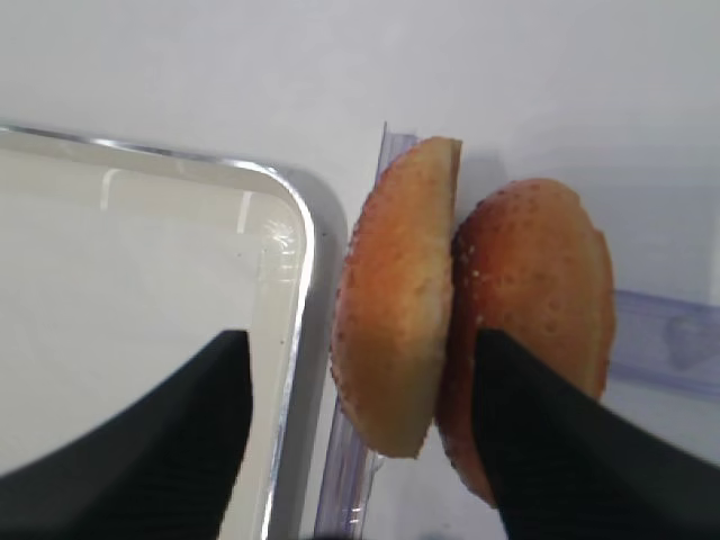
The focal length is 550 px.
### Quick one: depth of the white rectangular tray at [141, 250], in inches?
Around 9.5 in.

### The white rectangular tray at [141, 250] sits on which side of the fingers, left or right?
Left.

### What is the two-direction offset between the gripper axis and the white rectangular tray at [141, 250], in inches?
Left 3.8 in and down 0.8 in.

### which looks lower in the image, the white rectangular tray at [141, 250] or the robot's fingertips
The robot's fingertips.

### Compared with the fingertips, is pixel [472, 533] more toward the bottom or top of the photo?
Bottom.

